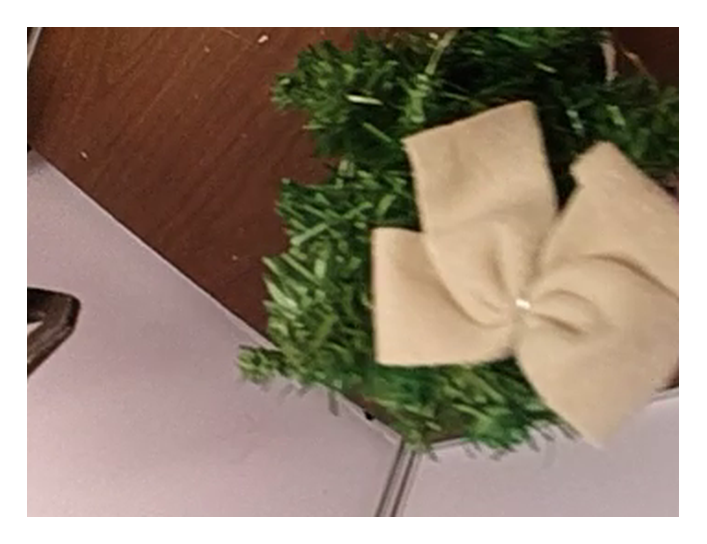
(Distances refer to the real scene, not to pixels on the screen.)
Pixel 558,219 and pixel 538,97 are 1.9 inches apart.
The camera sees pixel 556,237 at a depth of 6.4 inches.
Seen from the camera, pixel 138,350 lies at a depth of 29.4 inches.
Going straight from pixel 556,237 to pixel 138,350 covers 26.7 inches.
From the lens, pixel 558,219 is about 6.5 inches away.
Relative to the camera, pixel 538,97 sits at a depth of 7.5 inches.
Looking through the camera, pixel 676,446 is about 22.4 inches away.
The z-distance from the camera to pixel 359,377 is 8.2 inches.
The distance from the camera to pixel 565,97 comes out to 7.2 inches.
